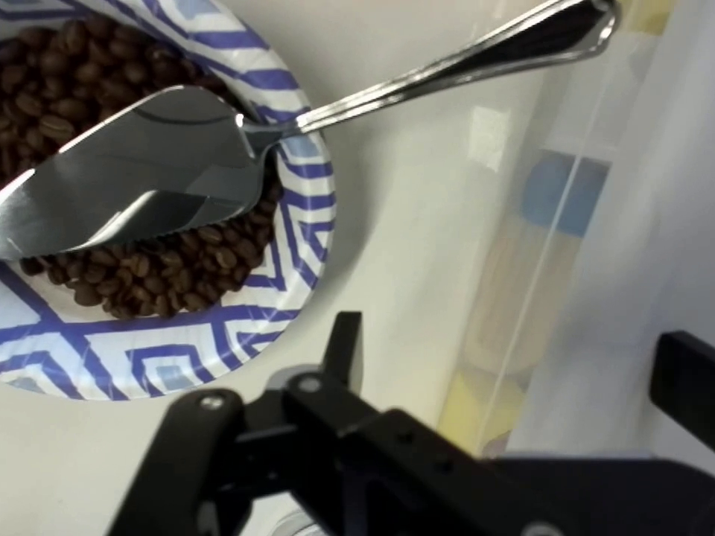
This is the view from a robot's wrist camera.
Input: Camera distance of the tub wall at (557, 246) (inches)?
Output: 10
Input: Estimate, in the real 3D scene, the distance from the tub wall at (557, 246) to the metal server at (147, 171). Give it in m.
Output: 0.18
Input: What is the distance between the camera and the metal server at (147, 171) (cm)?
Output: 19
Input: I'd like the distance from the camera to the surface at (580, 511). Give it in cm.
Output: 8
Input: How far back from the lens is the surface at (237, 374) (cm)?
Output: 26
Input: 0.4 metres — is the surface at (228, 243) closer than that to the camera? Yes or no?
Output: Yes
